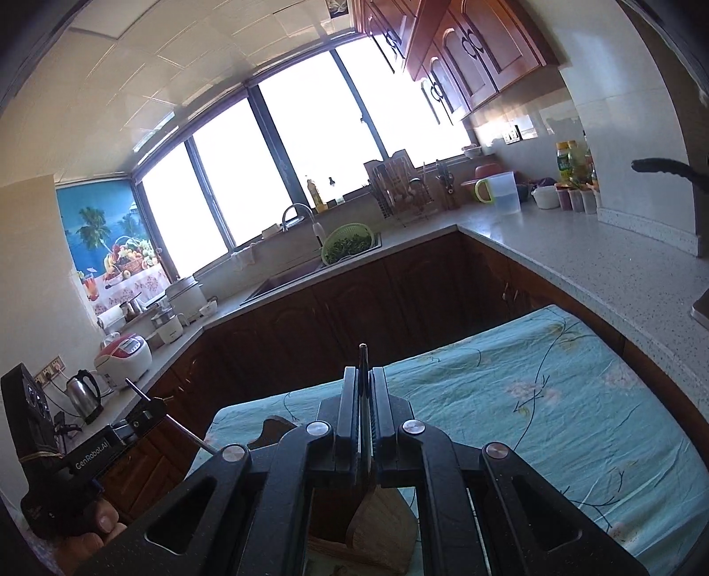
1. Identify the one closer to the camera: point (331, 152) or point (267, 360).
point (267, 360)
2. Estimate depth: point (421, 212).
approx. 1.44 m
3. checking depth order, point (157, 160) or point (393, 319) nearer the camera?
point (393, 319)
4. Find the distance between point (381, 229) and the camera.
approx. 1.57 m
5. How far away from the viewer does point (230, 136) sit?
approx. 1.59 m
